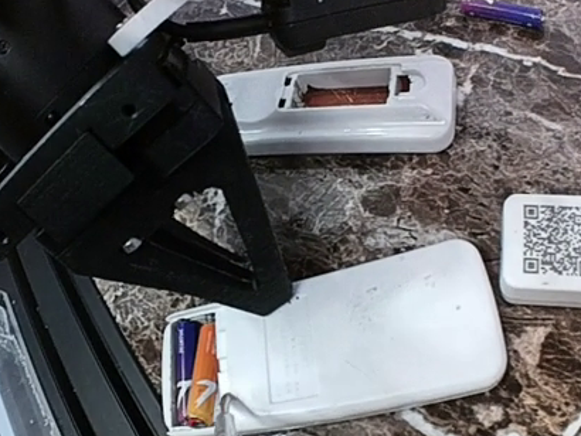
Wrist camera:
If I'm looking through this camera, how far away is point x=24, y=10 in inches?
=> 4.1
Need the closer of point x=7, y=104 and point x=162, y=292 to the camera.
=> point x=7, y=104
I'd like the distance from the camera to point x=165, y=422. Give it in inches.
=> 6.9
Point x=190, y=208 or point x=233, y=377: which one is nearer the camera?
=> point x=233, y=377
